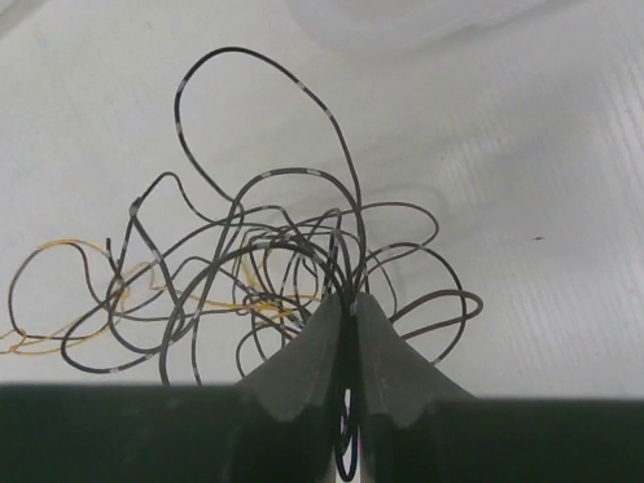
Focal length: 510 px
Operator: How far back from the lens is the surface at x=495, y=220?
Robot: 286 millimetres
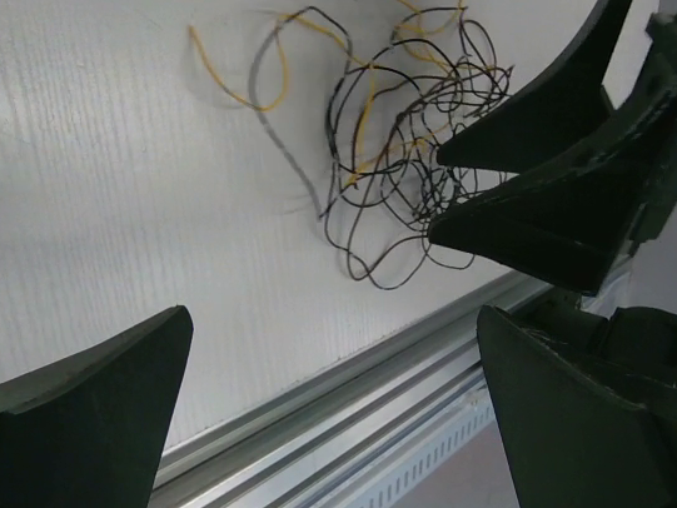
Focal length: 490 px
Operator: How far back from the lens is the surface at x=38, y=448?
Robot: 74 millimetres
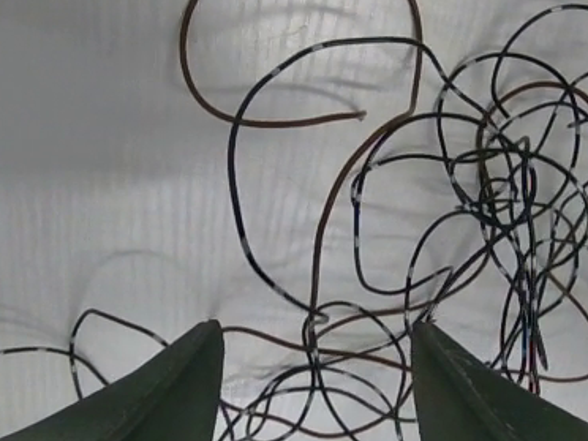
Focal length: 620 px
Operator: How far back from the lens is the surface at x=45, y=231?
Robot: 192 millimetres
